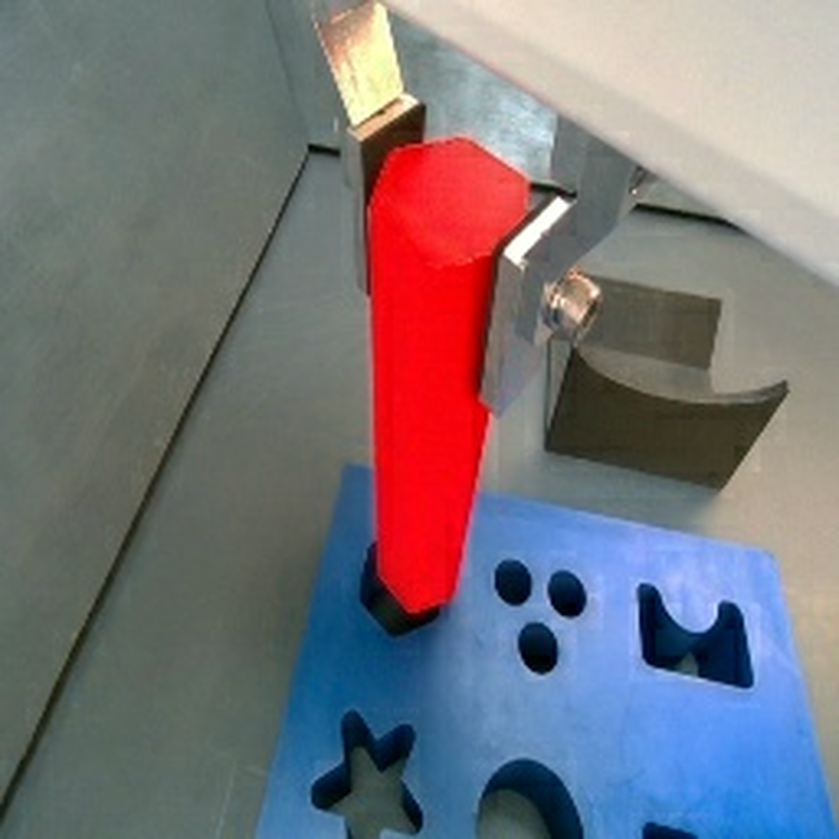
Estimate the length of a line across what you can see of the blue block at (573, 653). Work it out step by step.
True span ~ 22.8 cm
Opposite edges: (303, 653), (794, 653)
Span in pixels = 794 - 303 = 491 px
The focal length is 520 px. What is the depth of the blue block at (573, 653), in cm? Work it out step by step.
Distance from the camera = focal length * true span / span in pixels = 520 * 22.8 / 491 = 24.1 cm
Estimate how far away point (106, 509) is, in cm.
30.3
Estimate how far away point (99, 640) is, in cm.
28.5
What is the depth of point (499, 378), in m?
0.129
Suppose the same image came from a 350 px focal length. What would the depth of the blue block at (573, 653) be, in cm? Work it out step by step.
Distance from the camera = focal length * true span / span in pixels = 350 * 22.8 / 491 = 16.3 cm
